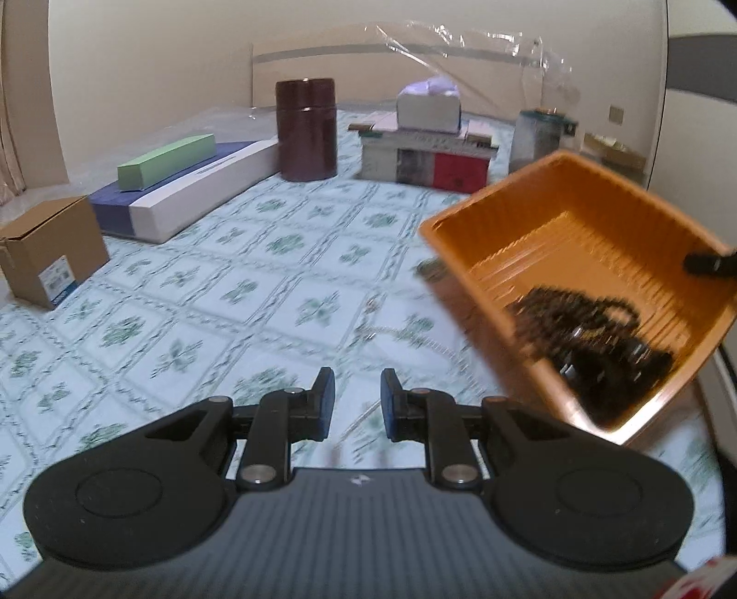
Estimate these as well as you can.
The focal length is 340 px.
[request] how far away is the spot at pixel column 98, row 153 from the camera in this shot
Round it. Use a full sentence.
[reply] As far as I can tell, the spot at pixel column 98, row 153 is 0.93 m from the camera.
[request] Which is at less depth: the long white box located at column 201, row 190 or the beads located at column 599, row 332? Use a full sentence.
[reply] Between the long white box located at column 201, row 190 and the beads located at column 599, row 332, the one that comes first in depth is the beads.
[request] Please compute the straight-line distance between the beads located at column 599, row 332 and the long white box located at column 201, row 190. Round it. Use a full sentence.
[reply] The Euclidean distance from the beads located at column 599, row 332 to the long white box located at column 201, row 190 measures 0.53 m.
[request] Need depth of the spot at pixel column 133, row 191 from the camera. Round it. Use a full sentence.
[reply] The spot at pixel column 133, row 191 has a depth from the camera of 0.46 m.
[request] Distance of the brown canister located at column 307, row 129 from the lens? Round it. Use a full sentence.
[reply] Along the camera's viewing axis, the brown canister located at column 307, row 129 is 0.55 m out.
